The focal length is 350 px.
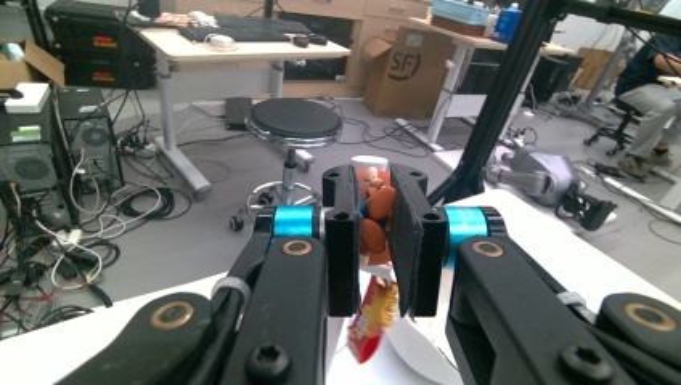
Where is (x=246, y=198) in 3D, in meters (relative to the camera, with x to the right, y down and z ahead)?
(-0.423, 0.031, 1.592)

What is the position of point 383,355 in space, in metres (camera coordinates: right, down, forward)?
(0.046, 0.171, 0.360)

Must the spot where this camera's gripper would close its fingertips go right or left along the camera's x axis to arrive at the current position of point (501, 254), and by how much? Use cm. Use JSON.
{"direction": "right", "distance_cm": 2.3}

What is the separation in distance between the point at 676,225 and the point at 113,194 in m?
3.220

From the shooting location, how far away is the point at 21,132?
108.3cm

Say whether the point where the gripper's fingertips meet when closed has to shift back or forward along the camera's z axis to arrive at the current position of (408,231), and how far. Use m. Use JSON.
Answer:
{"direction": "back", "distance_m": 0.025}

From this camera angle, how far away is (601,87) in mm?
3966

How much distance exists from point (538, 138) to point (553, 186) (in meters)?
1.460

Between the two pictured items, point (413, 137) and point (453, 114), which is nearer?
point (453, 114)

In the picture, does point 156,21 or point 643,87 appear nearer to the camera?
point 156,21

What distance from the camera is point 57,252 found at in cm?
112.7

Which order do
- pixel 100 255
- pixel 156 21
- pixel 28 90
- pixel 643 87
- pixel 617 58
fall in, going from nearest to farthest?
1. pixel 100 255
2. pixel 28 90
3. pixel 156 21
4. pixel 643 87
5. pixel 617 58

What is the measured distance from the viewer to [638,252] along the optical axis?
1.864 meters

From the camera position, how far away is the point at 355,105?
9.569ft

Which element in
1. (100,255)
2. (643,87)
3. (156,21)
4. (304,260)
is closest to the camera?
(304,260)

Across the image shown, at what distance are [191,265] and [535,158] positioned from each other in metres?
1.851

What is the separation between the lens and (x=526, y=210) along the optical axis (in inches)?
28.31

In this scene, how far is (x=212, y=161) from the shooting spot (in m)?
1.792

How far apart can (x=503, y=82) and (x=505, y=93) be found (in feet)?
0.141

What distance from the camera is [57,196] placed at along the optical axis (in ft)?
3.808

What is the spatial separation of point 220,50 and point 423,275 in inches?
57.80

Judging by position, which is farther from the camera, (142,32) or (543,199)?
(543,199)

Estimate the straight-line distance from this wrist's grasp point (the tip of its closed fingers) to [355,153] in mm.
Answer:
2081

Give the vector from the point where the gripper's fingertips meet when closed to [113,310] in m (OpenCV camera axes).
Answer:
(-0.257, 0.123, 0.263)

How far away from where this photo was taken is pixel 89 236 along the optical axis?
3.986 ft

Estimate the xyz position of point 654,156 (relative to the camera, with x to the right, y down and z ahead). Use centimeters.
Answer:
(277.7, -30.9, 303.6)

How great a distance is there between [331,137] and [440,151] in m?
1.470
